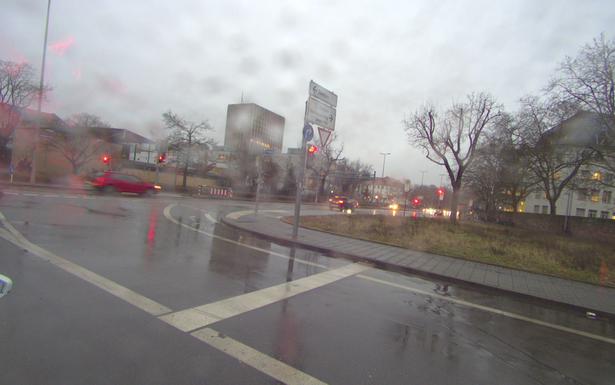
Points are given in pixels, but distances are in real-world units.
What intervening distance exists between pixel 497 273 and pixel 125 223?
10943mm

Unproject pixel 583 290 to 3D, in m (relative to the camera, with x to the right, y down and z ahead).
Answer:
(6.73, 2.10, 7.75)

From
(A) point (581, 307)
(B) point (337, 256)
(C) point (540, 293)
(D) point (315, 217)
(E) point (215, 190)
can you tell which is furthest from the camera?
(E) point (215, 190)

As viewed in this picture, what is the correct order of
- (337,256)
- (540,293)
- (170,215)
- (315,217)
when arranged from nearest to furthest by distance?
1. (540,293)
2. (337,256)
3. (170,215)
4. (315,217)

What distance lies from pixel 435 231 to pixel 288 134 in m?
8.91

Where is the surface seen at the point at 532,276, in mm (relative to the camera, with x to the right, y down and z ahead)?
(6118, 1984, 8634)

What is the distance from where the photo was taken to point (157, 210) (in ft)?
47.7

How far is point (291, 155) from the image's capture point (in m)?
11.3

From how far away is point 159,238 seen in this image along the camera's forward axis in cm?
837

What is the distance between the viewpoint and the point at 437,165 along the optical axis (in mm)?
24195

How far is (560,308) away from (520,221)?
46878 mm

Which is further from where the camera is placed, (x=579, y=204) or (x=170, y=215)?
(x=579, y=204)

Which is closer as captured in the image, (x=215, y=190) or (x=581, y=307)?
(x=581, y=307)

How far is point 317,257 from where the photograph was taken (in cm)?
863

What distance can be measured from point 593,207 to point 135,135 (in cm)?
9255

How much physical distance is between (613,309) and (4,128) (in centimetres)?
1680

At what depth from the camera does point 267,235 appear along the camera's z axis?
427 inches

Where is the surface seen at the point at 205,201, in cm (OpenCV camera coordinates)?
(-997, 8, 3035)

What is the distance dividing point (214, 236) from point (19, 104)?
24.7 ft

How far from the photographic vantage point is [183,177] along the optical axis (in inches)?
2565

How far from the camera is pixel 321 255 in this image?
8.80m

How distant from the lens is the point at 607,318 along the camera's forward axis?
6.15 meters

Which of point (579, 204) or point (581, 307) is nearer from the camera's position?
point (581, 307)
